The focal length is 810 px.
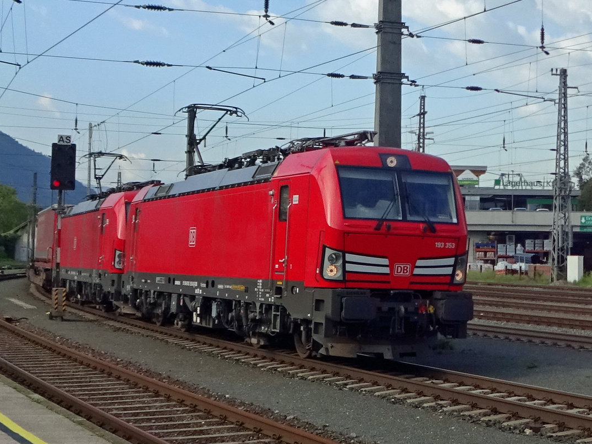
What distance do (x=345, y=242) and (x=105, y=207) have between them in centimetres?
1497

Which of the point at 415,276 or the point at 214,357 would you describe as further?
the point at 214,357

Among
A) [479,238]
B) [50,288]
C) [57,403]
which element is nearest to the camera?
[57,403]

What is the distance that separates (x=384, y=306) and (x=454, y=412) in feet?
9.19

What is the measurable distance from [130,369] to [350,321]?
13.0 feet

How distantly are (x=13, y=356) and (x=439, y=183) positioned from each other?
27.7ft

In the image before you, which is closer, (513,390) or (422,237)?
(513,390)

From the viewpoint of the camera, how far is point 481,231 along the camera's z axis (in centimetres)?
5749

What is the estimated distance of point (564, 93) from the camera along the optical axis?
35.7 metres

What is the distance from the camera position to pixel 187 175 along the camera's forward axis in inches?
762

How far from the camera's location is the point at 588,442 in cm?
793

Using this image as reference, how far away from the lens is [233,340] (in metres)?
17.3

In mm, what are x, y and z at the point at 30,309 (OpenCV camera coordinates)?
(-8874, 2924, 27050)

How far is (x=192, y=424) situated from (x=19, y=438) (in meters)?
1.93

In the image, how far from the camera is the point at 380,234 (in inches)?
474

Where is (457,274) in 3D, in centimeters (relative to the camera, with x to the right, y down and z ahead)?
(258, 84, 1283)

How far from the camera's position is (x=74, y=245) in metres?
29.7

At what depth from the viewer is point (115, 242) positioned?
23198 mm

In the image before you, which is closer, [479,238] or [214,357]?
[214,357]

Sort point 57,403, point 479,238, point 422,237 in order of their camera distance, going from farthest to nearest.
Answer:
point 479,238, point 422,237, point 57,403

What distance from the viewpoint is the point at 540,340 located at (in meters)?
16.8

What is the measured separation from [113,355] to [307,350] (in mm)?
4049

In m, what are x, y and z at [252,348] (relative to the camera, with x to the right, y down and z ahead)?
(-0.82, 2.37, 15.15)
